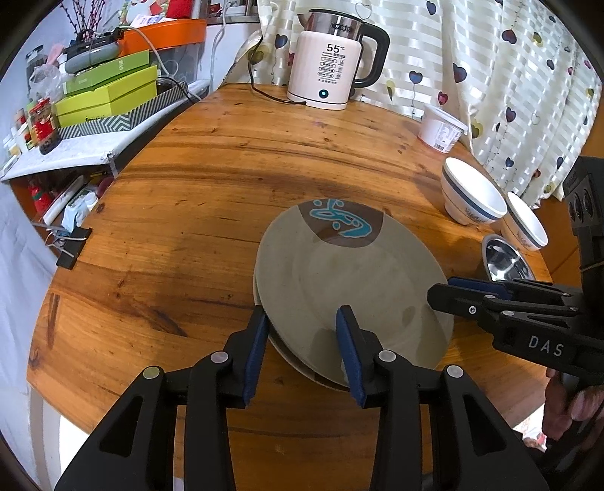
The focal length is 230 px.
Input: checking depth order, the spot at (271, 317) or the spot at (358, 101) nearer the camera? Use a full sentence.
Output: Looking at the spot at (271, 317) and the spot at (358, 101), what sits nearer the lens is the spot at (271, 317).
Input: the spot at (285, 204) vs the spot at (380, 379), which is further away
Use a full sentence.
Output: Given the spot at (285, 204) and the spot at (380, 379), the farther one from the lens is the spot at (285, 204).
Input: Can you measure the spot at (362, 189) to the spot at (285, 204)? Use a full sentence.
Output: In the real scene, the spot at (362, 189) and the spot at (285, 204) are separated by 10.1cm, point to point.
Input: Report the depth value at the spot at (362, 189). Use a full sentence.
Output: From where the picture was taken, the spot at (362, 189) is about 26.4cm away.
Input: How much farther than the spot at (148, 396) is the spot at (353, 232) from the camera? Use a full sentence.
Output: Subtracting the depth of the spot at (148, 396) from that of the spot at (353, 232) gives 12.6cm.
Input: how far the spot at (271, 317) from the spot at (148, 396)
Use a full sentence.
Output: The spot at (271, 317) and the spot at (148, 396) sit about 7.1cm from each other.
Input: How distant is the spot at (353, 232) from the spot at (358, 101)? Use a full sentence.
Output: The direct distance between the spot at (358, 101) and the spot at (353, 232) works out to 58.0cm.
